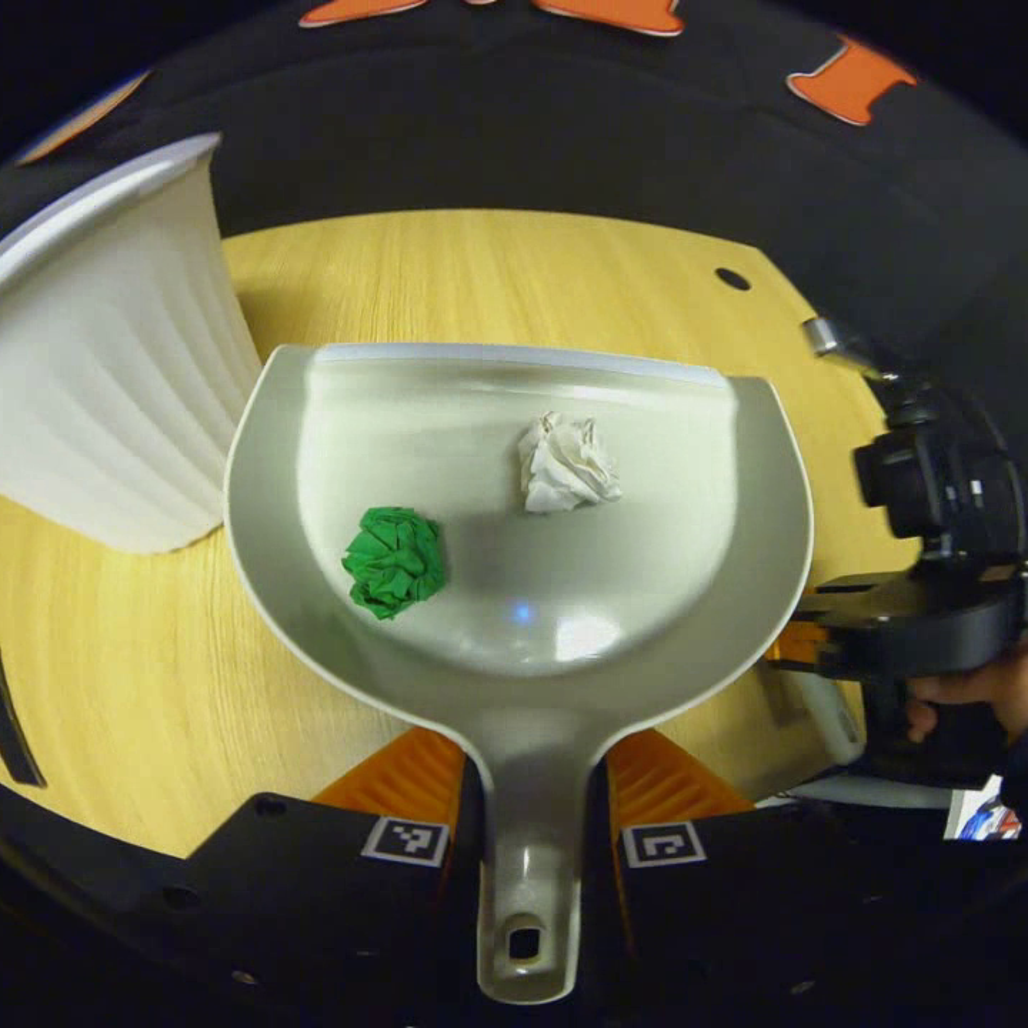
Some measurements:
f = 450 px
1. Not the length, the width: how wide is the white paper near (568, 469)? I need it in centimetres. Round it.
Probably around 3 cm.
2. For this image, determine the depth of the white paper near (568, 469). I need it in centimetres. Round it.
16 cm, roughly.
